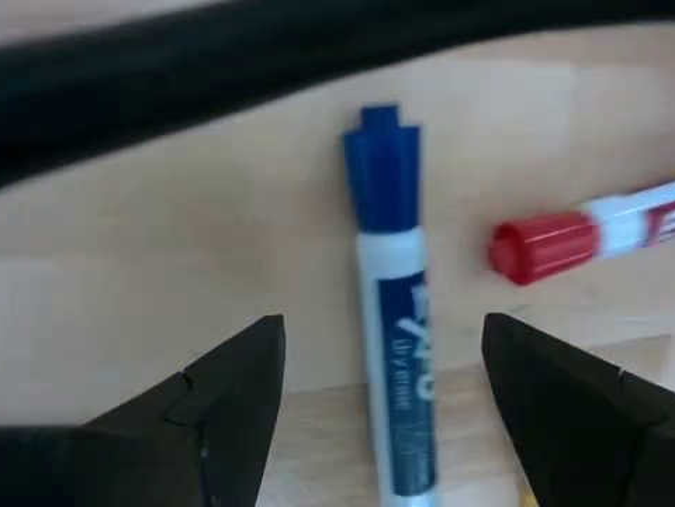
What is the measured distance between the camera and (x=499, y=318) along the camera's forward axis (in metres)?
0.101

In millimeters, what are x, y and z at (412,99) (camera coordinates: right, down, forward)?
(19, -38, 112)

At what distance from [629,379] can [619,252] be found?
62 mm

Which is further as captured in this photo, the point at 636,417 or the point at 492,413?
the point at 492,413

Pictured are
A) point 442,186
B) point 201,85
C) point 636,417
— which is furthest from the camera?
point 442,186

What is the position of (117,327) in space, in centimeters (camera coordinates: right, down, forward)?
(-5.2, 1.8, 10.9)

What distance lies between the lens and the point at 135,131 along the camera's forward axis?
0.099 metres

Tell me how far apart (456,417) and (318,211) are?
0.080m

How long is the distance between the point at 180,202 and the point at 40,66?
0.037 meters

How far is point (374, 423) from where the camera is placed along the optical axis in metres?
0.123

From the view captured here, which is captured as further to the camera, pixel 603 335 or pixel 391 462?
pixel 603 335

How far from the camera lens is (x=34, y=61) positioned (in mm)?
91

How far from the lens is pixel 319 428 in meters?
0.131

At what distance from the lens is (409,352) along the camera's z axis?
0.111 meters

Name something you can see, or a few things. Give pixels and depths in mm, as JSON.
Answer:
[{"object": "blue-capped marker", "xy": [390, 351], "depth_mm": 111}, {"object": "red-capped marker", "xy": [639, 224], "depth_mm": 119}]

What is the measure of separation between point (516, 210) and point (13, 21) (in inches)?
4.88

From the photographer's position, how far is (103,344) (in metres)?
0.109

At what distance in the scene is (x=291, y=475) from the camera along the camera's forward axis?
0.435ft
